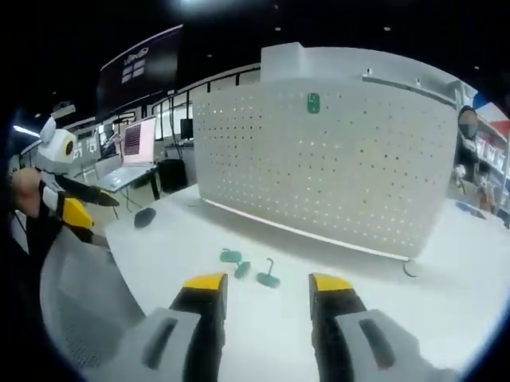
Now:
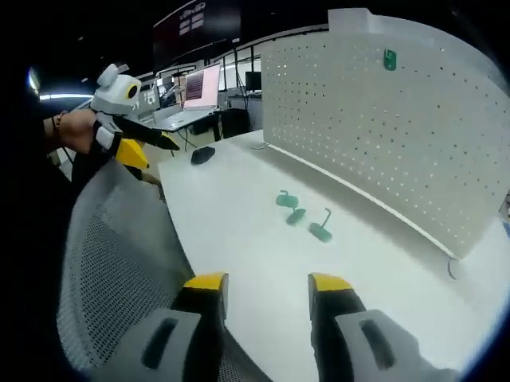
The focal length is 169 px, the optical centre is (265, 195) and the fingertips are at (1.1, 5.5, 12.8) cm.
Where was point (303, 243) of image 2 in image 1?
[254, 294]
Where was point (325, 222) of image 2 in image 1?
[270, 270]
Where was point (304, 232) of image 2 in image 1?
[253, 283]
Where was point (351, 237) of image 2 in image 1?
[299, 277]
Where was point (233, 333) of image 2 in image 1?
out of view
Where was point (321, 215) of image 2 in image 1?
[265, 265]
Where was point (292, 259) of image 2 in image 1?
[248, 309]
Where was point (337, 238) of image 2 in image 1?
[285, 282]
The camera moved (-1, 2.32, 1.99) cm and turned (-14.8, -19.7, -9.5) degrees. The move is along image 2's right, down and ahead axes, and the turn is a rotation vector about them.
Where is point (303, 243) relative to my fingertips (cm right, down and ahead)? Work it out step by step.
Match in image 1: (254, 294)
Lens distortion: too large to triangulate
Depth ~ 26.5 cm
Right of the camera ~ 6.1 cm
Down from the camera ~ 8.0 cm
From the fingertips = (right, down, depth) - fingertips = (6.1, 8.0, 26.5) - (1.1, 5.5, 12.8) = (5.0, 2.5, 13.7) cm
Between the fingers? no
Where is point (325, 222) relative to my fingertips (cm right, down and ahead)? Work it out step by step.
Match in image 1: (270, 270)
Lens distortion: small
Corrected for the turn = (270, 270) rotated by (14.8, 19.7, 9.5) degrees = (319, 229)
Disparity in y = 229 - 222 = 7 px, too small to triangulate
Depth ~ 29.9 cm
Right of the camera ~ 11.1 cm
Down from the camera ~ 5.1 cm
From the fingertips = (right, down, depth) - fingertips = (11.1, 5.1, 29.9) - (1.1, 5.5, 12.8) = (10.0, -0.4, 17.1) cm
Between the fingers? no
